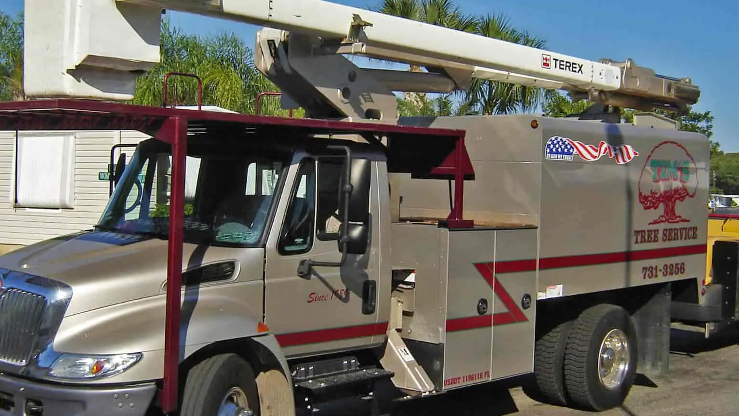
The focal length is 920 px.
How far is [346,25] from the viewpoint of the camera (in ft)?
25.0

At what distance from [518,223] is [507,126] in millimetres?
913

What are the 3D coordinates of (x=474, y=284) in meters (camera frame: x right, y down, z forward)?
(0.88, 0.63, 7.63)

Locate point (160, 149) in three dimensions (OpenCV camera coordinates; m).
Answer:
(-1.61, -0.45, 7.11)

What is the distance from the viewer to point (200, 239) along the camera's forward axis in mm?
6506

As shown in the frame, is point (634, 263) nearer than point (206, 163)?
No

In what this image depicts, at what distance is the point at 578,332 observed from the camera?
364 inches

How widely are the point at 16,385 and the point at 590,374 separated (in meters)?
5.63

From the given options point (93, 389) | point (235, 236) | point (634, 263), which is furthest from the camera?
point (634, 263)

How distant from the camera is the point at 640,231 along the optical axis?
32.0 feet

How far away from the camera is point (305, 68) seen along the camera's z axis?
7714 millimetres

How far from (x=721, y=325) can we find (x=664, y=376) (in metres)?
1.00

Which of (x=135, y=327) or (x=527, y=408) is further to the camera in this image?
(x=527, y=408)

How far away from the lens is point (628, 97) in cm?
1124

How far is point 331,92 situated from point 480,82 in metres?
8.69

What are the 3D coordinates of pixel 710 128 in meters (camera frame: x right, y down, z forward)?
(13.46, -3.14, 35.86)

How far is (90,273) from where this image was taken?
587cm

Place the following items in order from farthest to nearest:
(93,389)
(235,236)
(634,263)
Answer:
(634,263), (235,236), (93,389)

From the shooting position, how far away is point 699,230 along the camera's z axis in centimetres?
1089

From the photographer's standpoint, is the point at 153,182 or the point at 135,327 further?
the point at 153,182

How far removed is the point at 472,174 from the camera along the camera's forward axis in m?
8.07

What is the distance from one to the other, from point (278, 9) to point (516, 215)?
2933mm

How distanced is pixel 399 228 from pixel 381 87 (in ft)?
4.72
